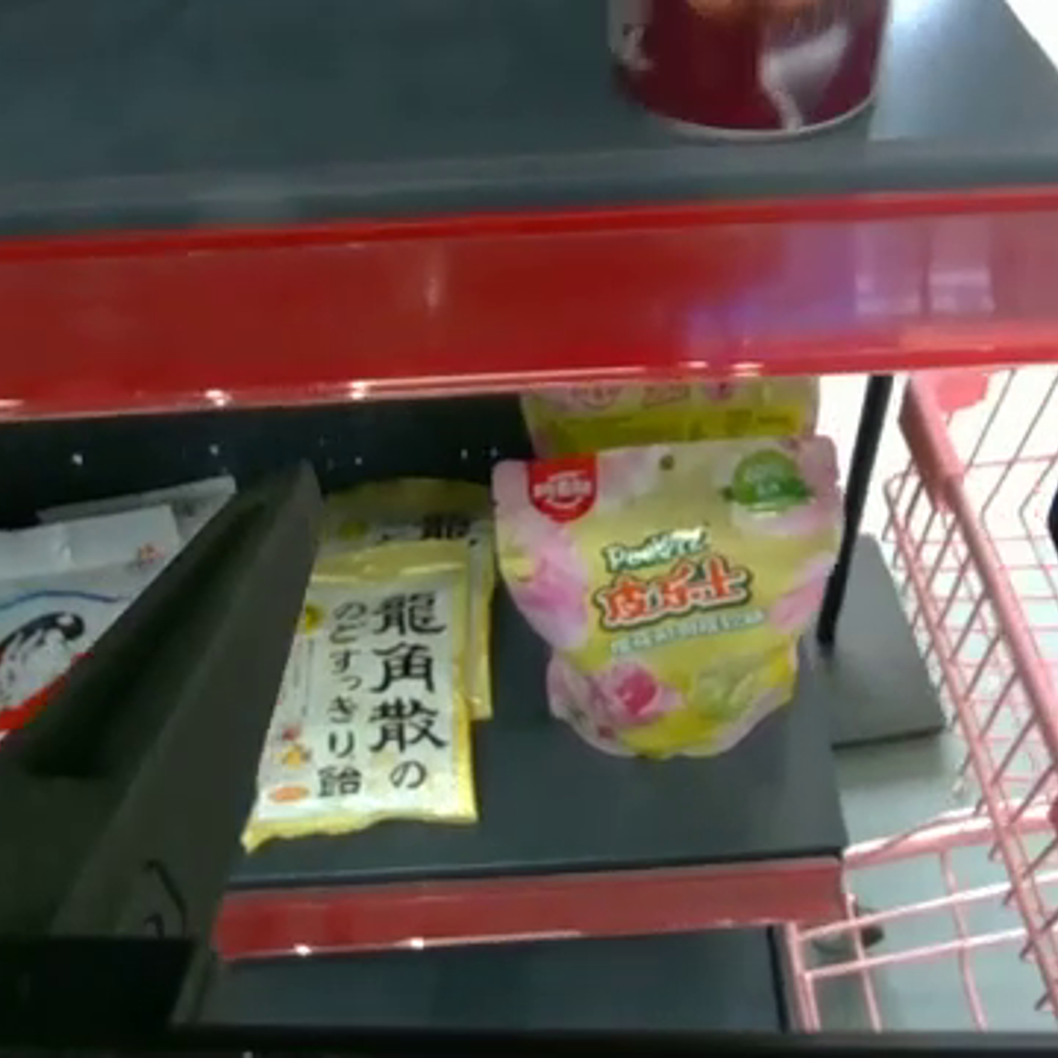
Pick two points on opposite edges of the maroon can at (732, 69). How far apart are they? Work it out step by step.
Real size ~ 5.7 cm
Edges: (621, 69), (877, 69)
Size in the image = 877 - 621 = 256 px
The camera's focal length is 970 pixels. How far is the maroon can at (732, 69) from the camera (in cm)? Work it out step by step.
Depth = focal length * real size / size in the image = 970 * 5.7 / 256 = 21.6 cm
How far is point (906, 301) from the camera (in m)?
0.216
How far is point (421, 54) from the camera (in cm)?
24.9
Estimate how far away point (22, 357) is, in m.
0.213
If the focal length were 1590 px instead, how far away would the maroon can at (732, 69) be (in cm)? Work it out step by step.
Depth = focal length * real size / size in the image = 1590 * 5.7 / 256 = 35.4 cm
